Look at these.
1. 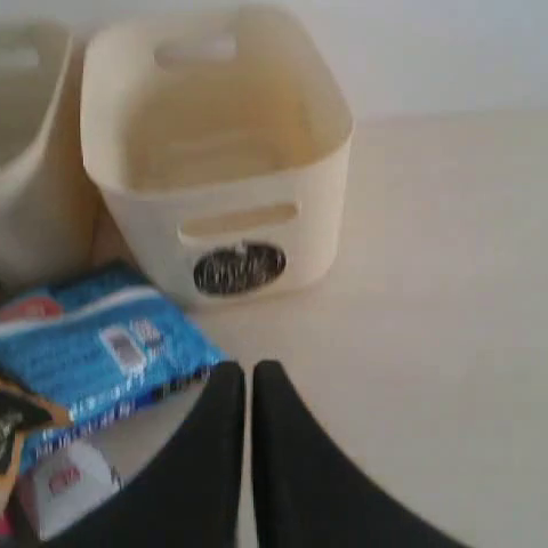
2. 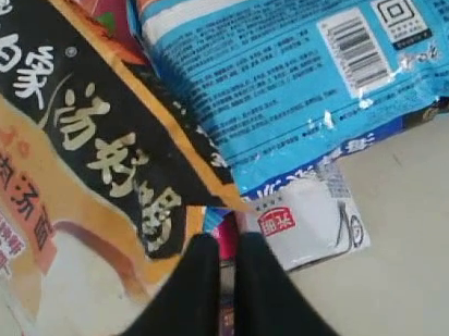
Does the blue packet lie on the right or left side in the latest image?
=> right
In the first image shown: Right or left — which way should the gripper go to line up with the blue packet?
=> left
